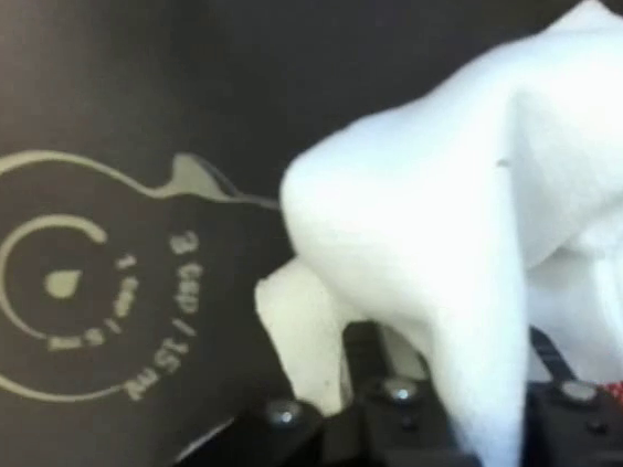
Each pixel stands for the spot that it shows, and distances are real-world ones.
Input: how far apart the point at (x=569, y=232) and the point at (x=136, y=166)
Tell me briefly.
Output: approx 3.5 inches
Input: Estimate the distance between the camera and the point at (x=397, y=322). Tell me briefly.
Output: 5.7 inches or so.
Input: Where along the depth axis is the point at (x=569, y=232), counting from the camera? Answer in a sentence.
Output: It's roughly 5.9 inches from the lens.
